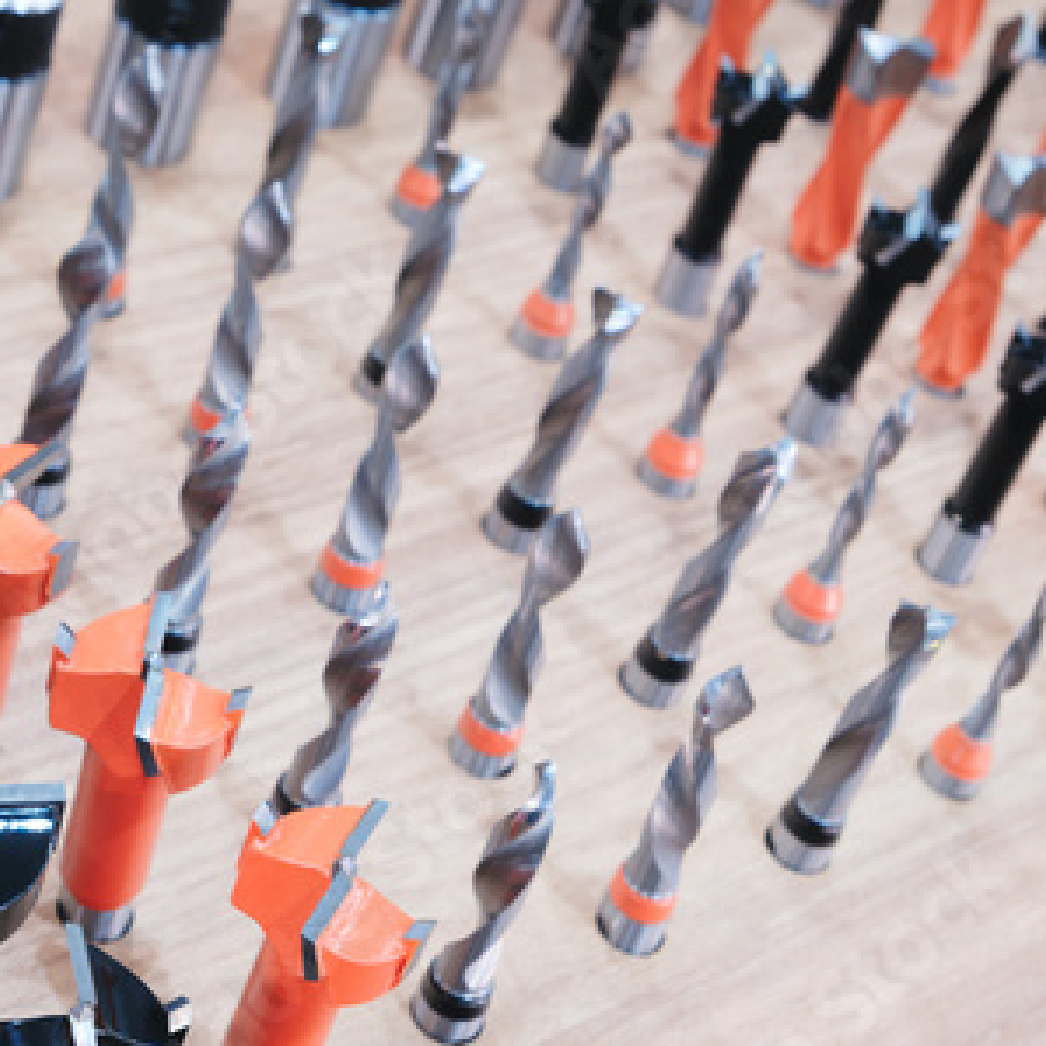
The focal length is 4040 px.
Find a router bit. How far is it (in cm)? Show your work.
Pixel: (127, 757)
Edge pixels: (103, 939), (155, 596)
Span in the image = √((155 − 103)² + (939 − 596)²) = 347 px
True span ≈ 4.7 cm
Distance = focal length × true span / span in the image = 4040 × 4.7 / 347 = 54.7 cm
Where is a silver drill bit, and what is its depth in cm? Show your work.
Pixel: (673, 823)
Edge pixels: (620, 949), (739, 666)
Span in the image = √((739 − 620)² + (949 − 666)²) = 307 px
True span ≈ 4.4 cm
Distance = focal length × true span / span in the image = 4040 × 4.4 / 307 = 57.9 cm
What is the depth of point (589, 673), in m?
0.63
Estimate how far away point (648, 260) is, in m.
0.72
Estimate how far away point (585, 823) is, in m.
0.60
